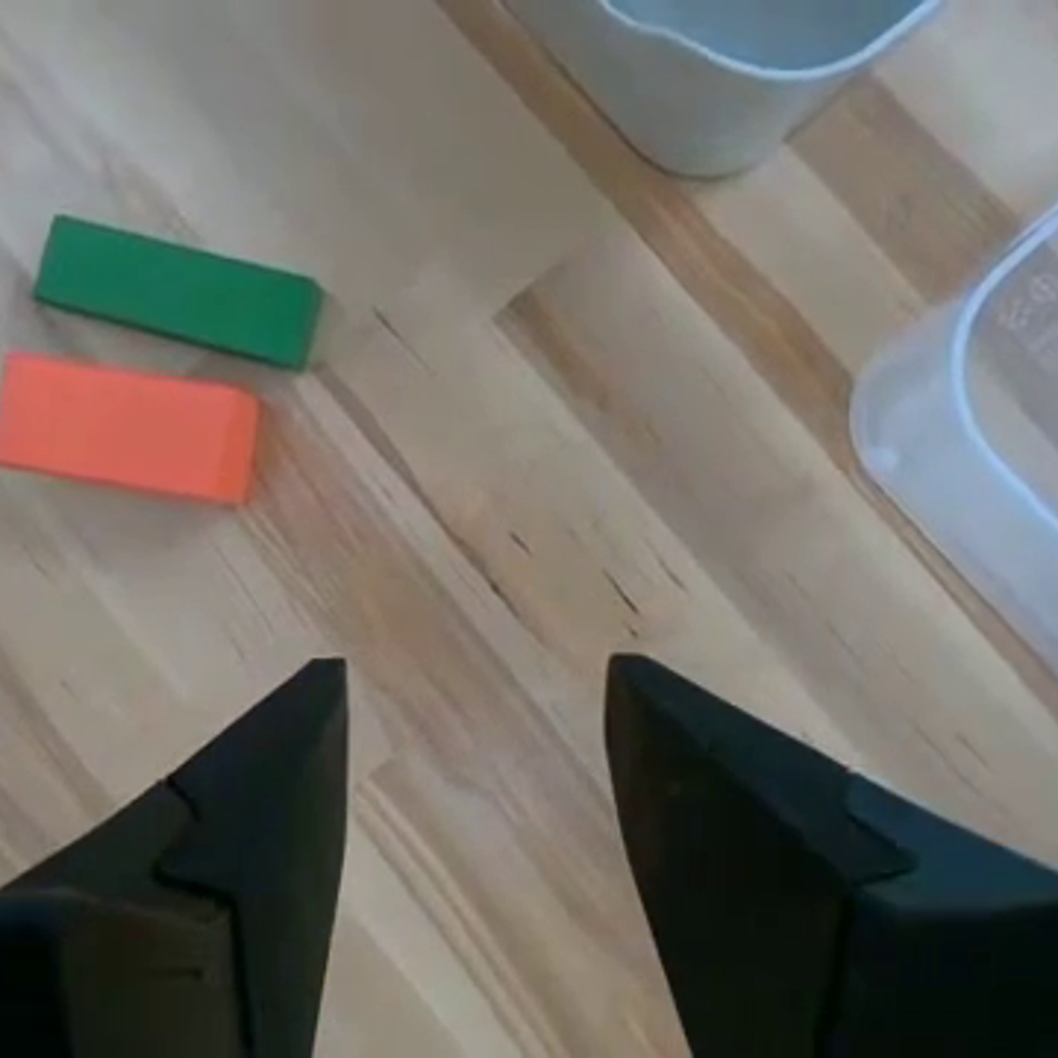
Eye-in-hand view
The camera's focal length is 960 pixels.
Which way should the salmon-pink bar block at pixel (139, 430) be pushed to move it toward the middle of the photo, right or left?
Right

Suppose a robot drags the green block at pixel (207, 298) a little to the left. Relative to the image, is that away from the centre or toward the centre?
Away from the centre

